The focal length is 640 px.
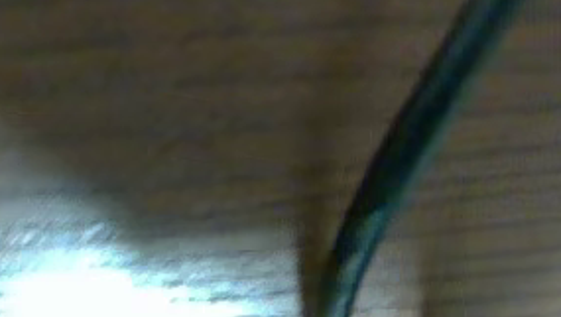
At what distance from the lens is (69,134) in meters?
0.074

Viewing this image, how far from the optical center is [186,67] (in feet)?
0.244

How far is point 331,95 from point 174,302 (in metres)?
0.034

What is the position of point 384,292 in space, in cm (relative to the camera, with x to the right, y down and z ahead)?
(1.4, 1.8, 9.2)

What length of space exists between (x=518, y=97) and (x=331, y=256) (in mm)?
30

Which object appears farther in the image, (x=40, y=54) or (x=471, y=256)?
(x=471, y=256)

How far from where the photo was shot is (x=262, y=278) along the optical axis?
0.286 feet

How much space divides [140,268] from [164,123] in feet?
0.067

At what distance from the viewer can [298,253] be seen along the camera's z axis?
0.087 metres

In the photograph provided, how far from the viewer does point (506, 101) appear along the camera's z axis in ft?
0.277

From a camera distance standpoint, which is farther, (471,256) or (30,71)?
(471,256)

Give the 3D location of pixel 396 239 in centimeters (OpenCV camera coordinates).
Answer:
(1.5, 1.1, 8.9)

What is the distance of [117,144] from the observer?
7.6 cm

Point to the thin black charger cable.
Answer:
(404, 176)

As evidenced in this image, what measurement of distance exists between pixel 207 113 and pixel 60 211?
2.3 centimetres

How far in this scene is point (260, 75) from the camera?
0.077m

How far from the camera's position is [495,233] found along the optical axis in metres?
0.091
